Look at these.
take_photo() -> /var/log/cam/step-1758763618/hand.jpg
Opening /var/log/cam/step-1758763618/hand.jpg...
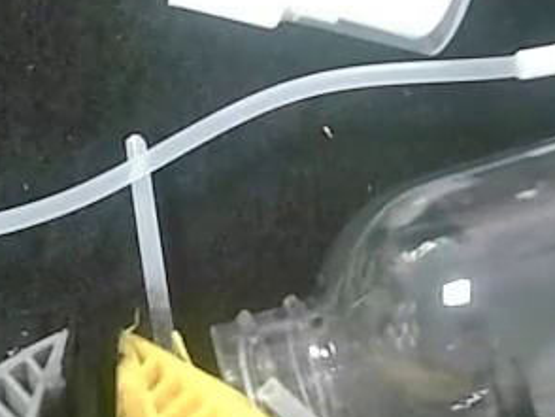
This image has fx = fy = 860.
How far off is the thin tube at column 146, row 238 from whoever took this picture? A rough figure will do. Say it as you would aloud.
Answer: Fourteen centimetres
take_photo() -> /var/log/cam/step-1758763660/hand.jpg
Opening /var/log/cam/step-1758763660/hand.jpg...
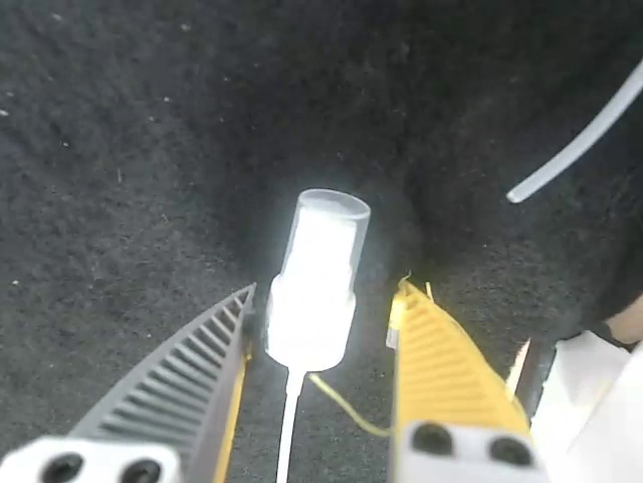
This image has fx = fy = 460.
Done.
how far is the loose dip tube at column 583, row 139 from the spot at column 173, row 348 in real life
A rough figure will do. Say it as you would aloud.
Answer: Eleven centimetres
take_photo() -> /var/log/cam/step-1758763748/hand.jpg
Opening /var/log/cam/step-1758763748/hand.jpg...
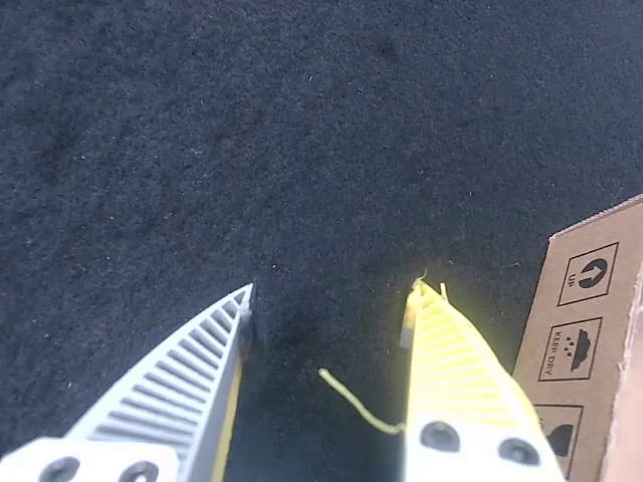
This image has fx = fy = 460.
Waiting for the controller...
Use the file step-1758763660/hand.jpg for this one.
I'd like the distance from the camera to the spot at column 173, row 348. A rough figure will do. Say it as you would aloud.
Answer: Ten centimetres
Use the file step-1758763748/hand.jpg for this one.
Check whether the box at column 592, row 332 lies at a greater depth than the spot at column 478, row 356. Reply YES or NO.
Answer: YES
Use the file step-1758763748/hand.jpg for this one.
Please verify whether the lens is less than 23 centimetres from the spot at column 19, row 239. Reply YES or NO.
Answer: YES
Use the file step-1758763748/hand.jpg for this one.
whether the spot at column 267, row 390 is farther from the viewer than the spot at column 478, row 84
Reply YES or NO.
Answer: NO
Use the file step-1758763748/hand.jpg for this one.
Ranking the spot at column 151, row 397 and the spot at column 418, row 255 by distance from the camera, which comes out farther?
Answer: The spot at column 418, row 255
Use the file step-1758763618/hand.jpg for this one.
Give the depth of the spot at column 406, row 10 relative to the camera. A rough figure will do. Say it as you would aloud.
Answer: Thirteen centimetres
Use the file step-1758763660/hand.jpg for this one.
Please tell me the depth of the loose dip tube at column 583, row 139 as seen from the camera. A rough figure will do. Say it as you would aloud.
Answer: Eleven centimetres
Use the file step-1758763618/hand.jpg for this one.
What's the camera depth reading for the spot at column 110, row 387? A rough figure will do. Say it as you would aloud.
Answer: Thirteen centimetres
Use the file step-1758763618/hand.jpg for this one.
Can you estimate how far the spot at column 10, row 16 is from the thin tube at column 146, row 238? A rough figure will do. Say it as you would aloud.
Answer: Four centimetres
